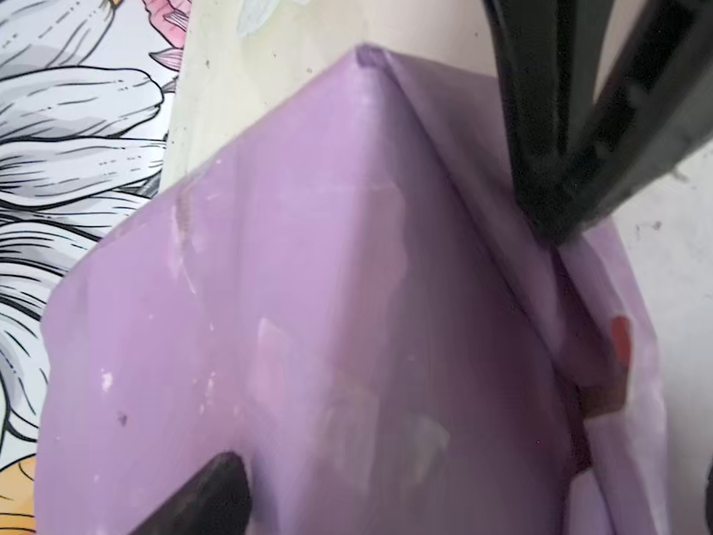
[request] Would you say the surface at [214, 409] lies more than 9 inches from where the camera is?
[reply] Nope.
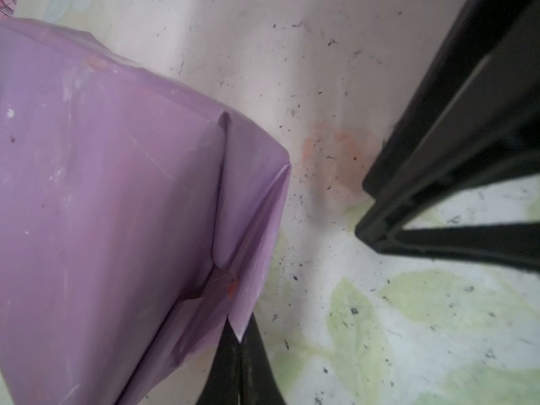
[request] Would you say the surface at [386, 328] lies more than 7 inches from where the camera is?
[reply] Nope.
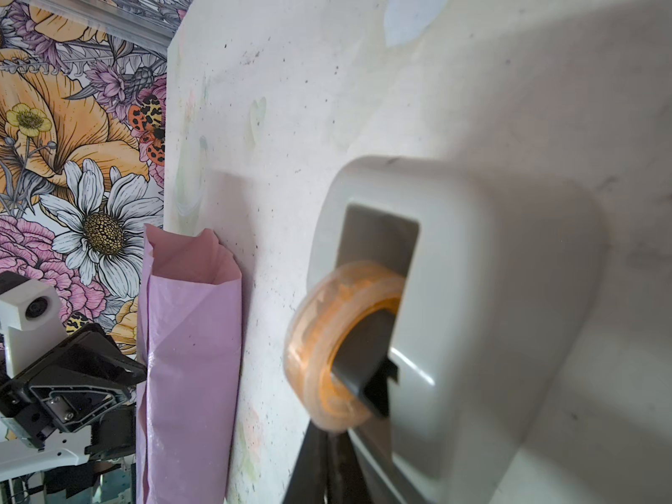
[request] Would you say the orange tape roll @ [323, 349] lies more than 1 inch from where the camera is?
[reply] Yep.
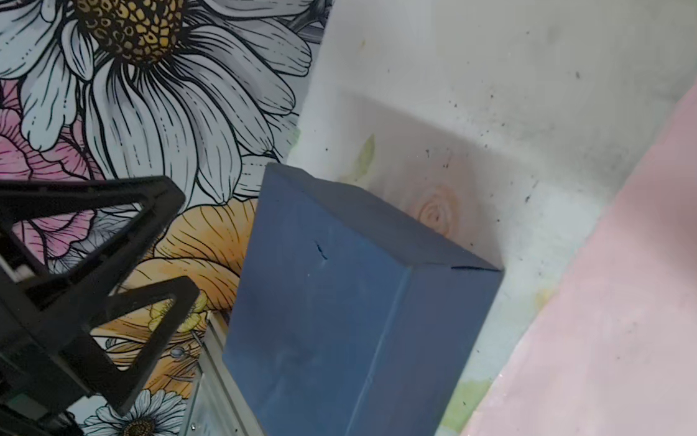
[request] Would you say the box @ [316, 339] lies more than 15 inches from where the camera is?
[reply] Nope.
